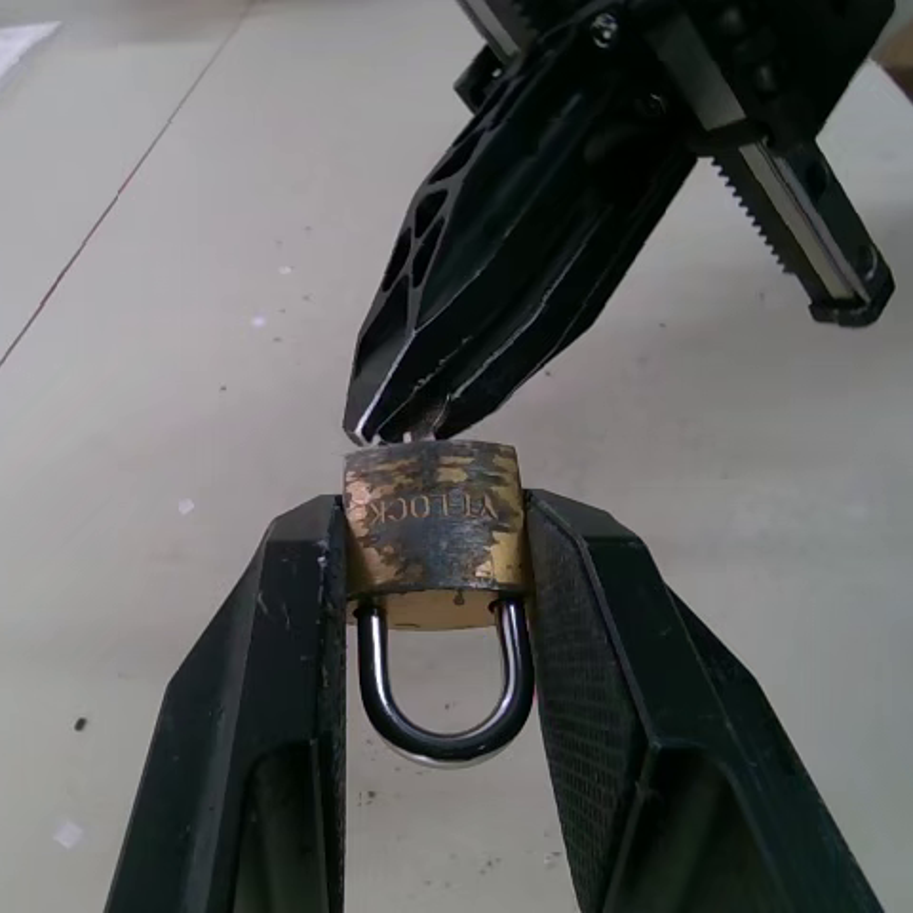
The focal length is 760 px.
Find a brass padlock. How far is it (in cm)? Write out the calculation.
Position in the image: (440, 556)
Endpoints: (431, 443), (450, 765)
Size in pixels = √((450 - 431)² + (765 - 443)²) = 323 px
Actual size ≈ 3.9 cm
Distance from the camera = focal length · actual size / size in pixels = 760 · 3.9 / 323 = 9.2 cm
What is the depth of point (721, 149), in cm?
11.7
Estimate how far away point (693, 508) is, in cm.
20.6
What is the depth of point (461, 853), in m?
0.130
